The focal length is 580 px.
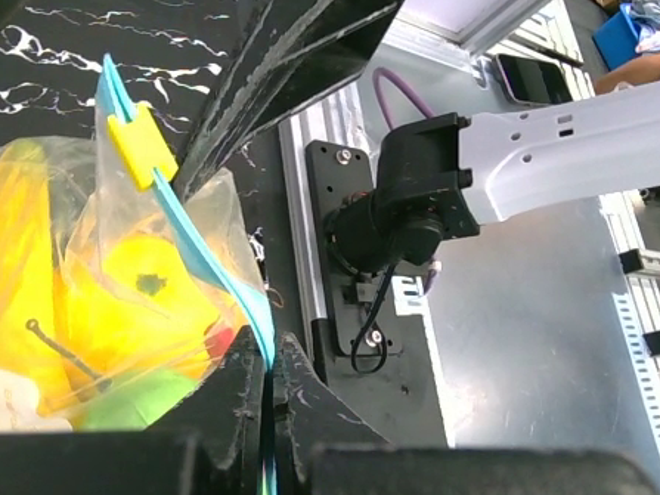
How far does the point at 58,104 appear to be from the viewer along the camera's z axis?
40.9 centimetres

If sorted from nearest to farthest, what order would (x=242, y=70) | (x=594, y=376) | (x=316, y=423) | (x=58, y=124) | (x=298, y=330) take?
1. (x=316, y=423)
2. (x=242, y=70)
3. (x=58, y=124)
4. (x=298, y=330)
5. (x=594, y=376)

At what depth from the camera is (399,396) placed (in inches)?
19.53

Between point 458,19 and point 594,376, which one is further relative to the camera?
point 458,19

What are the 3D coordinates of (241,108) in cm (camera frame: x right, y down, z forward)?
(-2.0, -3.1, 12.6)

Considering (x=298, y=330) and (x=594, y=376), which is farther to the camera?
(x=594, y=376)

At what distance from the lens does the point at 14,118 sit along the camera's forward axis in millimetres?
385

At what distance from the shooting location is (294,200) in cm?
51.0

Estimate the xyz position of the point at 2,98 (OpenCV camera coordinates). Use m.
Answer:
(-0.229, -0.105, 0.385)

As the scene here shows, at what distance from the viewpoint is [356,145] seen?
0.576 m

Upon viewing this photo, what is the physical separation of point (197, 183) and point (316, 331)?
35.3 cm

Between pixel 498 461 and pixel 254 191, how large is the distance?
1.527 feet

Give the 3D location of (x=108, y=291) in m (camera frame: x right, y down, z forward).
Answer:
(-0.088, 0.018, 0.221)

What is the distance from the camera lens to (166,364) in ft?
0.679

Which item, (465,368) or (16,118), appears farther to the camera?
(465,368)

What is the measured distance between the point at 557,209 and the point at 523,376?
255 mm

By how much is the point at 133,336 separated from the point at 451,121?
0.281 meters

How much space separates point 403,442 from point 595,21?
3.090 m

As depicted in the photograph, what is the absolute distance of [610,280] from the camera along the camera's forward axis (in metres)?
0.774

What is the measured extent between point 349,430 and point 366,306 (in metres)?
0.416

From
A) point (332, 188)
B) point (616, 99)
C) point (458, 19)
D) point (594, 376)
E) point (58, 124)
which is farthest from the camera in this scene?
point (458, 19)

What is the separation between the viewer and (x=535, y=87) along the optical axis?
816 mm

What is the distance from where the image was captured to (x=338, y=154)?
1.781 ft
